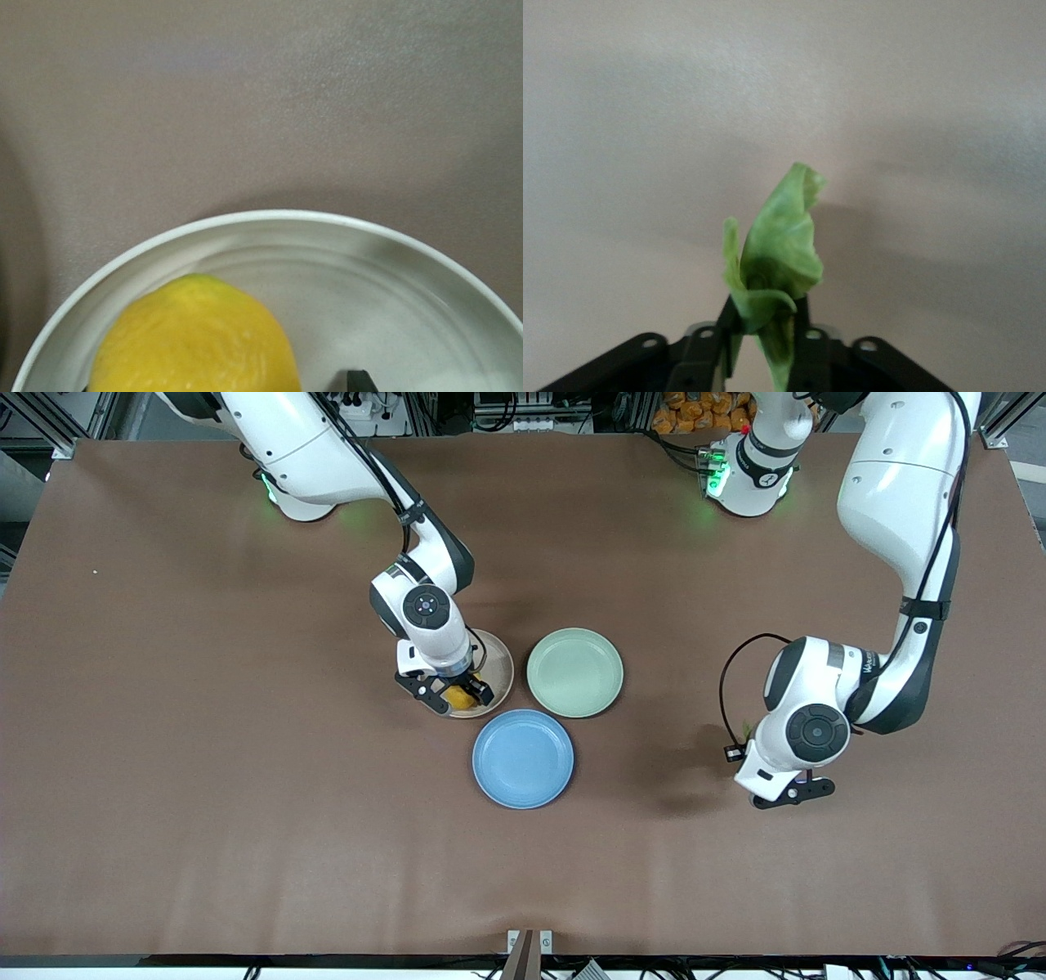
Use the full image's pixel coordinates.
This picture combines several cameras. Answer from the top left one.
**Looking at the image, does the plate near x=418, y=315 sit to the right of the end effector?**
yes

**How far is the lemon near x=194, y=381 laterally from where the fingertips are?**
0.6 centimeters left

**How far does the plate near x=418, y=315 lie from the point of view of this shot?**
13.3 centimeters

